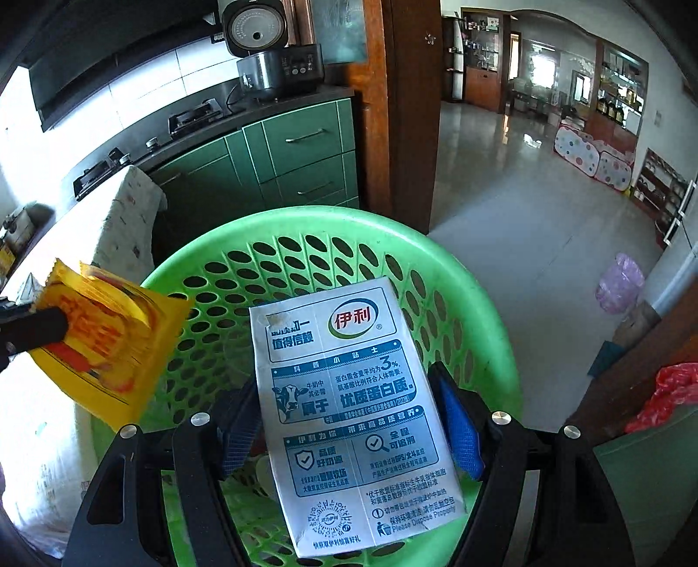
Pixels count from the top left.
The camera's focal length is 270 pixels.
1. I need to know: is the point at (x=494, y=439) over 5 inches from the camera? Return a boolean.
false
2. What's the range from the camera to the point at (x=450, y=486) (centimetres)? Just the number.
7.2
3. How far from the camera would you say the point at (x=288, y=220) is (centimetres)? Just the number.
20.9
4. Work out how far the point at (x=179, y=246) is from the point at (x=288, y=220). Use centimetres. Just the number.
75.4
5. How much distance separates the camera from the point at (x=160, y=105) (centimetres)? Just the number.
72.5
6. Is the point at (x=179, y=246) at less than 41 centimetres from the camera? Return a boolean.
false
